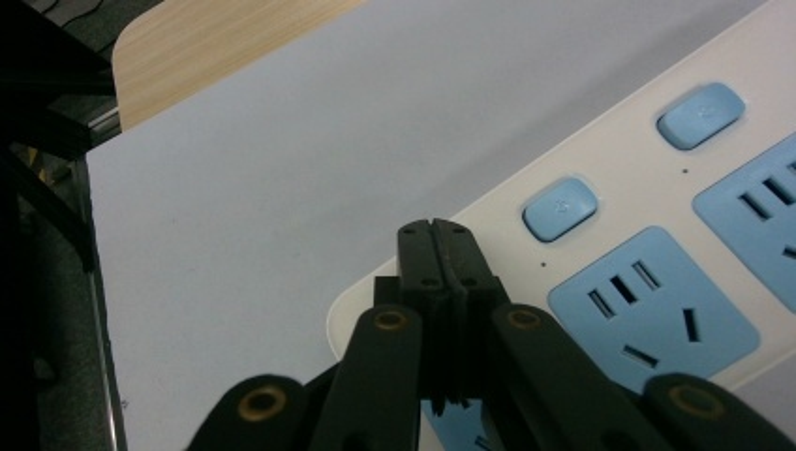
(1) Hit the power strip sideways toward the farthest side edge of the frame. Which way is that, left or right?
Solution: left
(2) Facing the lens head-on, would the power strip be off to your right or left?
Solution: left
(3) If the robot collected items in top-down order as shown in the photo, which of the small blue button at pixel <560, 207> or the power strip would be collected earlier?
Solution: the small blue button
